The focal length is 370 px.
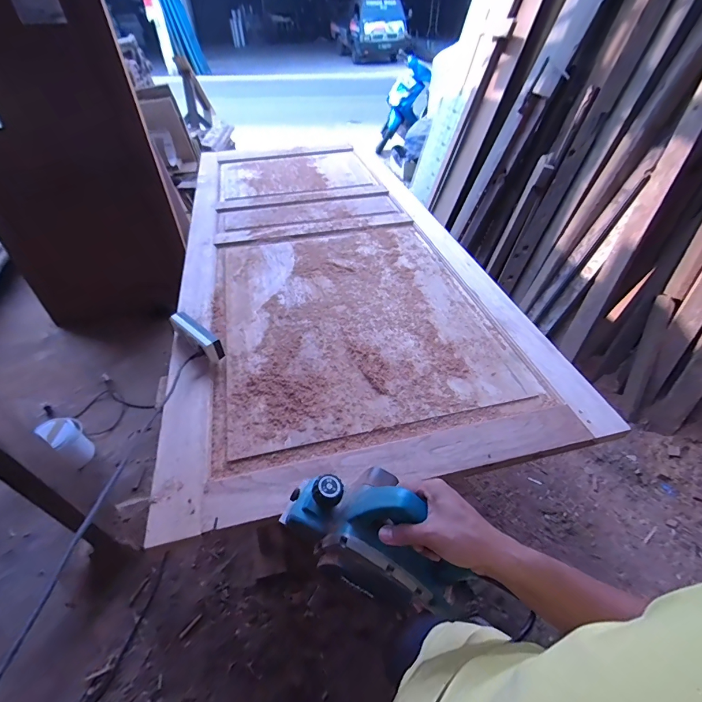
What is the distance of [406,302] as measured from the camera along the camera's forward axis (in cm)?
113.6

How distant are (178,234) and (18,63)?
3.095 ft

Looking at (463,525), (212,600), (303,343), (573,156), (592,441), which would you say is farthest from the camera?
(573,156)

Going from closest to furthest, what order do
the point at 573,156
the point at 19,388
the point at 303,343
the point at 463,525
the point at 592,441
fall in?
1. the point at 463,525
2. the point at 592,441
3. the point at 303,343
4. the point at 573,156
5. the point at 19,388

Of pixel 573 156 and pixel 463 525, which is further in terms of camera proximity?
pixel 573 156

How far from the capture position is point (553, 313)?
1921mm

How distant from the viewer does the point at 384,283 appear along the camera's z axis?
47.14 inches

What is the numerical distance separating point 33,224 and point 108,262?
0.391 m

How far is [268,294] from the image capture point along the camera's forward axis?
3.787ft

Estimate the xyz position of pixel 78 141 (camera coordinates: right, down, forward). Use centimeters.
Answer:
(-140.5, -108.1, 189.7)

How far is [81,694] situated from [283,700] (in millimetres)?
685

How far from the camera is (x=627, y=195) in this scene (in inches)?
65.72

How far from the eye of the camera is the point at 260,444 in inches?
30.59

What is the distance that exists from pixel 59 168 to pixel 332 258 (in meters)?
1.744

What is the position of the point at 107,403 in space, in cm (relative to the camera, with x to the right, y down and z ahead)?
(-130.7, 28.4, 197.9)

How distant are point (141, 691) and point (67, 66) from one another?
2.526 meters

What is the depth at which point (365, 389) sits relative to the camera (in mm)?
881

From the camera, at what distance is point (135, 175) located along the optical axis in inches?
80.36

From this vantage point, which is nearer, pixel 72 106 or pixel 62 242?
pixel 72 106

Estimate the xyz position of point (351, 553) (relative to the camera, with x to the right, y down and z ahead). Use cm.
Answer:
(0.1, 25.6, 46.5)

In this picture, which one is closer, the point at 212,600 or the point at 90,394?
the point at 212,600

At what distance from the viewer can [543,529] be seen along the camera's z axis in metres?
1.464

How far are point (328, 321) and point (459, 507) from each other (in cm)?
71.6
